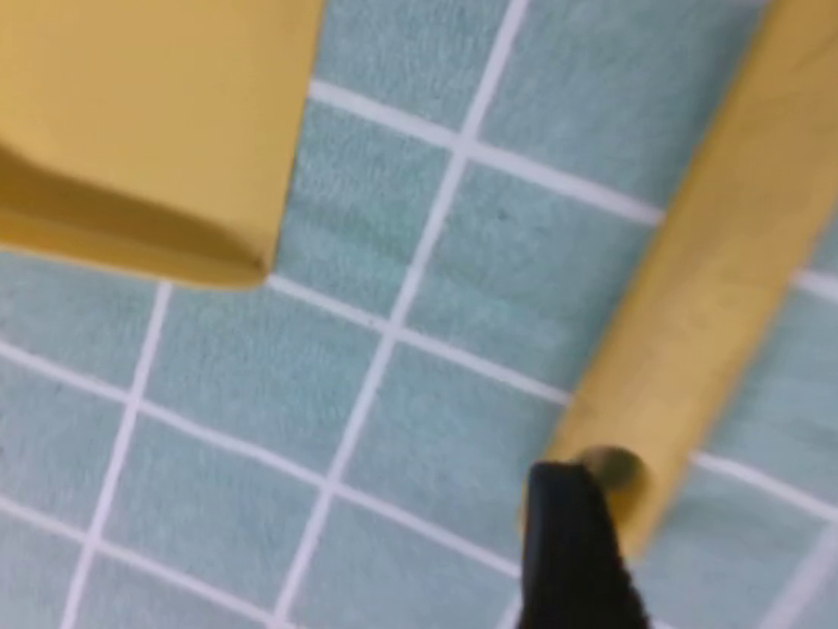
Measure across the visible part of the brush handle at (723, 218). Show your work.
Physical size ≈ 2.3 cm
Edges: (676, 195), (806, 260)
Size in the image = √((806 - 676)² + (260 - 195)²) = 145 px
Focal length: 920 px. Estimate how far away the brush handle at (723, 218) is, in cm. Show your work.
Depth = focal length · physical size / size in the image = 920 · 2.3 / 145 = 14.6 cm
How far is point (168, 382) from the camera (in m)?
0.20
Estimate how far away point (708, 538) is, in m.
0.19
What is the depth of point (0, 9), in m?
0.18
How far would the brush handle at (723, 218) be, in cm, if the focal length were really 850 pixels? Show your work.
Depth = focal length · physical size / size in the image = 850 · 2.3 / 145 = 13.5 cm
